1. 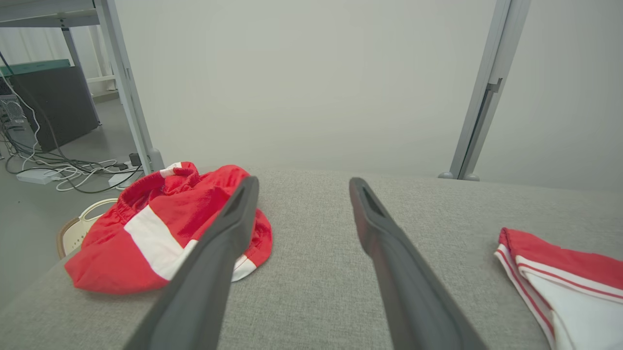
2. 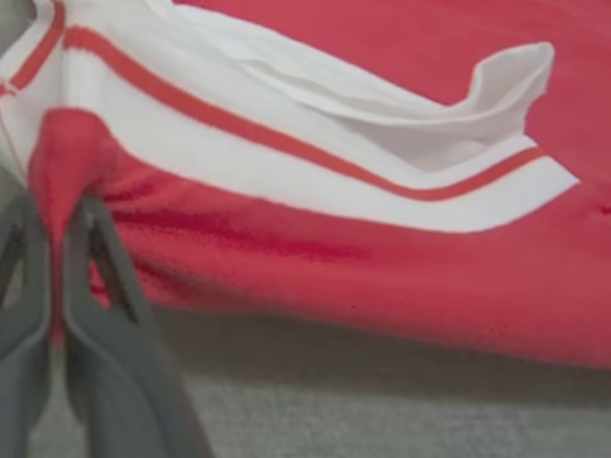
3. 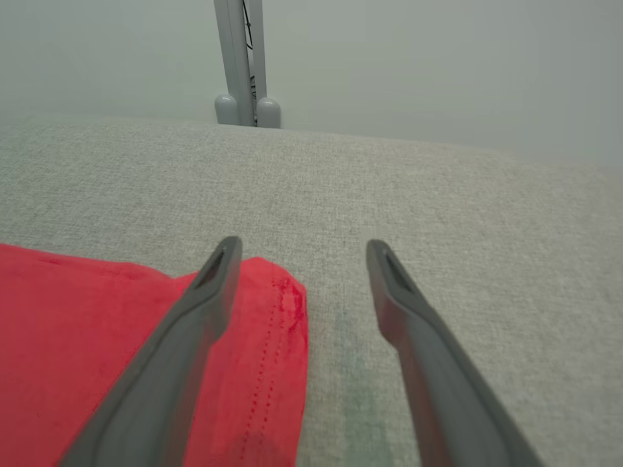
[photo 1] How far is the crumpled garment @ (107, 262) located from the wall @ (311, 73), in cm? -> 57.5
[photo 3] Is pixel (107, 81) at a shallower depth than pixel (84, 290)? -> Nope
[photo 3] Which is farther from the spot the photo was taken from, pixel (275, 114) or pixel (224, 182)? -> pixel (275, 114)
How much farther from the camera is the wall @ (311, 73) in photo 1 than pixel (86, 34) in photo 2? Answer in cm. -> 48.7
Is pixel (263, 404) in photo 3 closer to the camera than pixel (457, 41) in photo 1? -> Yep
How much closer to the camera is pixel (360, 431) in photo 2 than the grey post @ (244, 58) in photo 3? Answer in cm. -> 31.0
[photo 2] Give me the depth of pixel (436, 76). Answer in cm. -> 25.2
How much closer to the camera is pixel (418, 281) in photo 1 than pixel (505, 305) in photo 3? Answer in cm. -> 8.8
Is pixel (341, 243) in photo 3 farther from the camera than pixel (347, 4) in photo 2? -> Nope
